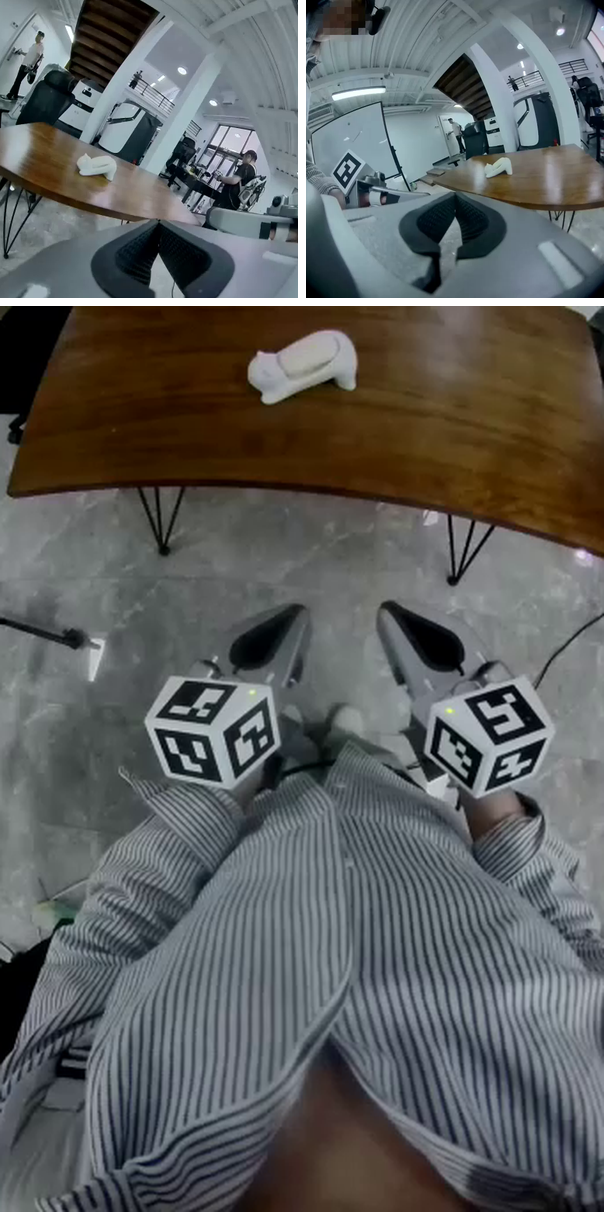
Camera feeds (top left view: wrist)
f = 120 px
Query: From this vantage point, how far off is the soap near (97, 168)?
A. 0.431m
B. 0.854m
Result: A
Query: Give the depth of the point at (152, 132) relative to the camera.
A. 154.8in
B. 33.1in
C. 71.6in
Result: C
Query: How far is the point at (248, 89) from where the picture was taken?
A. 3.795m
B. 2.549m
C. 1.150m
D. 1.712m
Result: D
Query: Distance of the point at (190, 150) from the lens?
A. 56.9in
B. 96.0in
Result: B
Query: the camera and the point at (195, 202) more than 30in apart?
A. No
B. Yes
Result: B
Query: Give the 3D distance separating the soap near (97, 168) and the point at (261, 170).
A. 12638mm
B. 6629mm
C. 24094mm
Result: B
